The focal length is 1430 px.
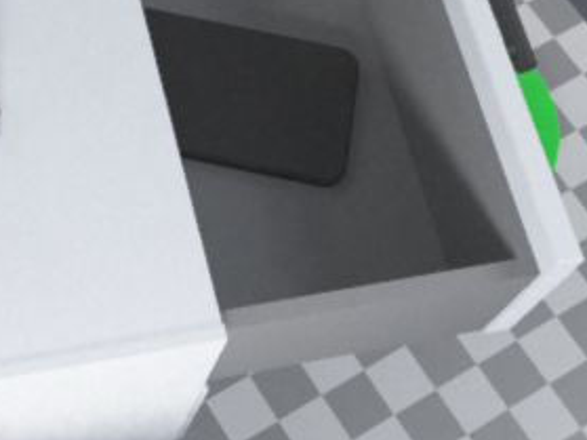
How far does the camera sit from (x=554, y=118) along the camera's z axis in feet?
3.555

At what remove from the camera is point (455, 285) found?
61.0 cm

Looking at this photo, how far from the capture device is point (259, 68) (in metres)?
0.705

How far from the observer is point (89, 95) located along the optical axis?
581 mm

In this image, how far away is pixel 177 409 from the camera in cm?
64.2

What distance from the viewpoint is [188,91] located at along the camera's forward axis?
27.27 inches

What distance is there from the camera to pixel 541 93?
1091 millimetres

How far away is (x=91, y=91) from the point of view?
22.92 inches
